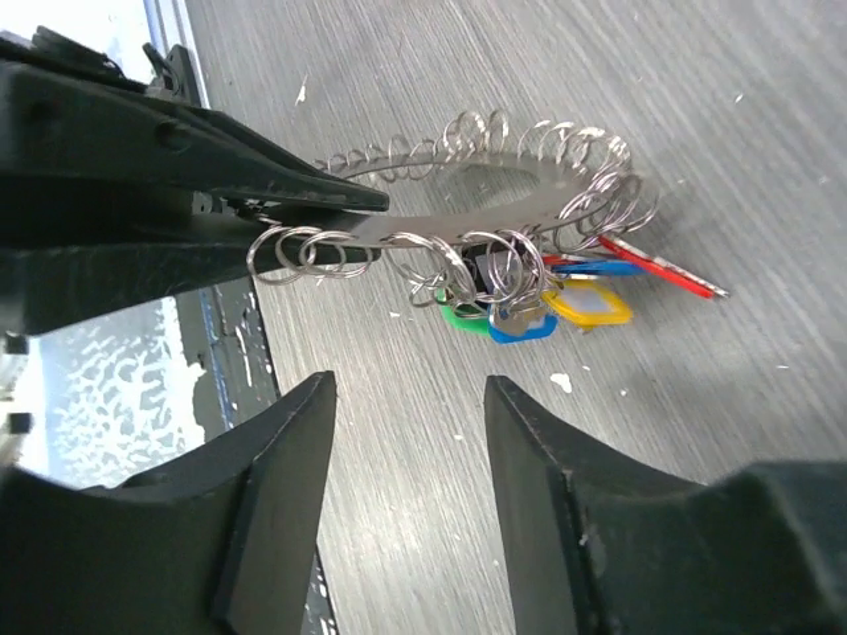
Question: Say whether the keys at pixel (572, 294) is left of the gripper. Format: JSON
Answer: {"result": false}

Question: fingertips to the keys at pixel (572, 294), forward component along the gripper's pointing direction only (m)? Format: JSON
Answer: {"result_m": 0.036}

